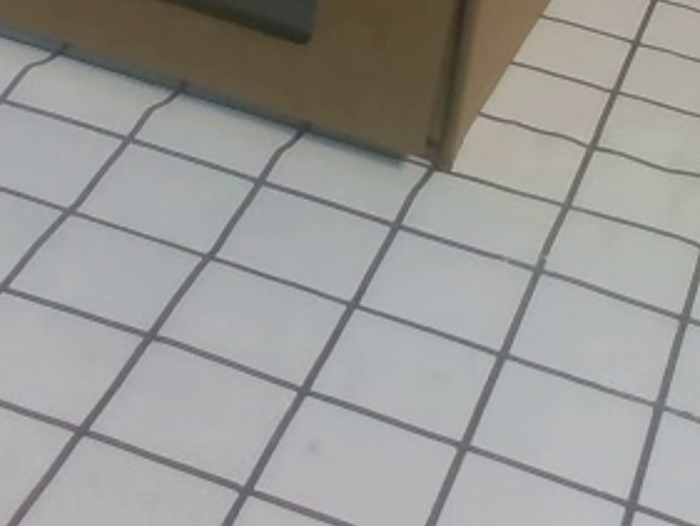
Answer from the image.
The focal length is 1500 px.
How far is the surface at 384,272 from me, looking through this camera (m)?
0.463 m
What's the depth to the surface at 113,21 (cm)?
51.5 cm
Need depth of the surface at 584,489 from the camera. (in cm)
40.5 cm
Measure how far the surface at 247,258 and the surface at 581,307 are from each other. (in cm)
10.3 cm
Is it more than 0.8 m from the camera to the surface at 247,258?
No
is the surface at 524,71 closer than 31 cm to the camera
No
